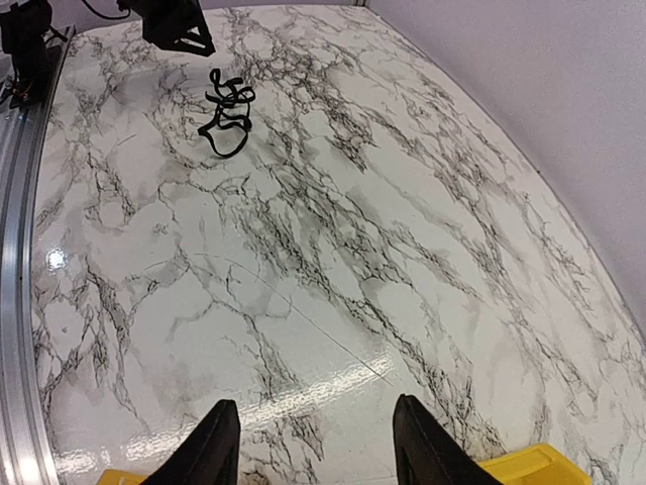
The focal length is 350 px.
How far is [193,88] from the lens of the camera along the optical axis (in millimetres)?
447

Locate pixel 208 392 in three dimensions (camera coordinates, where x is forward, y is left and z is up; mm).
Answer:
(246, 83, -120)

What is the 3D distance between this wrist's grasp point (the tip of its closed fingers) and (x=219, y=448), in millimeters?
32

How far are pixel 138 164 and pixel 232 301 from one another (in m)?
0.201

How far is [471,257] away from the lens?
0.366 m

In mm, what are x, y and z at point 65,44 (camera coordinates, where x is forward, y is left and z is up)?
(492, 497, 387)

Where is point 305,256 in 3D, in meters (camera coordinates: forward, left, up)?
(0.329, 0.009, -0.016)

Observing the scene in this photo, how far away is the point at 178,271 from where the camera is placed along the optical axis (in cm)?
29.8

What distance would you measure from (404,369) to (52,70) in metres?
0.689

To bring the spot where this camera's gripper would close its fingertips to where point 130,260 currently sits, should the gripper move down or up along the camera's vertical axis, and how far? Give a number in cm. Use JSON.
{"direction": "up", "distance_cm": 3.3}

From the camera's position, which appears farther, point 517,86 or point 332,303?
point 517,86

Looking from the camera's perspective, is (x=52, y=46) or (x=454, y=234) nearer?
(x=454, y=234)

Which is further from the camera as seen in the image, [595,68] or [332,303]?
[595,68]

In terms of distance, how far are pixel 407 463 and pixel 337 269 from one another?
0.247 metres

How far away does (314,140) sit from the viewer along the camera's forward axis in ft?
1.384

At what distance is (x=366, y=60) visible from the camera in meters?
0.575

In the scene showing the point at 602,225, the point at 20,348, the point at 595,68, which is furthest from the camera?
the point at 602,225

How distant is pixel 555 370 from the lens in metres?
0.303

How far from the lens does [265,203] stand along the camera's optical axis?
0.356 metres

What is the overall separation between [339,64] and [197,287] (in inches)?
17.79

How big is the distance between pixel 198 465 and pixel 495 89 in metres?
0.687

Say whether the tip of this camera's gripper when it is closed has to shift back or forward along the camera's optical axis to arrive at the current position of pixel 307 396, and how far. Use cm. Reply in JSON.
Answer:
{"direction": "forward", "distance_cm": 16.6}

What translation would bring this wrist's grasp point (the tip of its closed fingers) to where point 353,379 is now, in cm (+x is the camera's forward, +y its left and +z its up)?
(17.9, -3.1, -6.4)

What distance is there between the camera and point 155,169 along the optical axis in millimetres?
356

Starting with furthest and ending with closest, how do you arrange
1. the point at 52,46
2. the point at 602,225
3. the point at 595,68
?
the point at 52,46
the point at 602,225
the point at 595,68

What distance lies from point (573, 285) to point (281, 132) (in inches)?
17.21

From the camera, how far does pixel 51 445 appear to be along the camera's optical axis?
0.190 metres
